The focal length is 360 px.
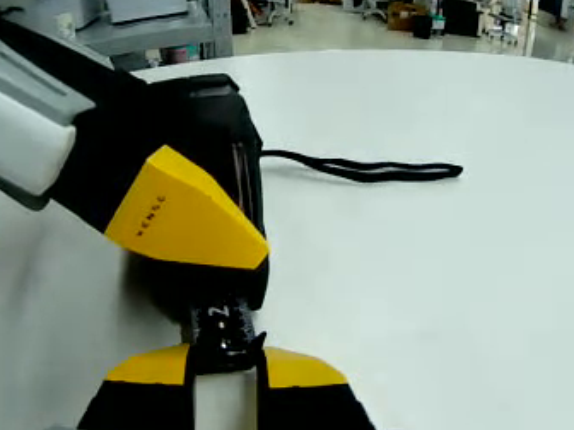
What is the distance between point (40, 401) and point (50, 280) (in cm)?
7.0

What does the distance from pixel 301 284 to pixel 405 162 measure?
0.133 m

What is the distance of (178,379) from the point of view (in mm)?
83

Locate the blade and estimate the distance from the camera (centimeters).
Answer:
(221, 328), 12.7 centimeters

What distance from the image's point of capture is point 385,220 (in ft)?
0.658

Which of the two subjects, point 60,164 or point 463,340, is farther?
point 463,340

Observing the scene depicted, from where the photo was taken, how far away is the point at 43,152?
0.079m

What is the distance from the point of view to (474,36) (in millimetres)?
4128

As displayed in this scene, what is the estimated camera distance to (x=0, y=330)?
126 mm

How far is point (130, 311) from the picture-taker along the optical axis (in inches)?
5.79

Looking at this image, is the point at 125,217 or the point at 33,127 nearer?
the point at 33,127

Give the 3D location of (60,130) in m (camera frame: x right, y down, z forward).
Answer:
(-0.060, -0.022, 0.081)

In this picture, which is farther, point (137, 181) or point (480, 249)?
point (480, 249)

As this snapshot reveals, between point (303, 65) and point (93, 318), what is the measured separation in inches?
14.82

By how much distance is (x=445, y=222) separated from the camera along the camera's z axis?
20.0cm

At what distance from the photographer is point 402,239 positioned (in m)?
0.189

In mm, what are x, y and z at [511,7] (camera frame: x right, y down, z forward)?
(3619, -2965, 4068)

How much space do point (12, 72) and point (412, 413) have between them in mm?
177
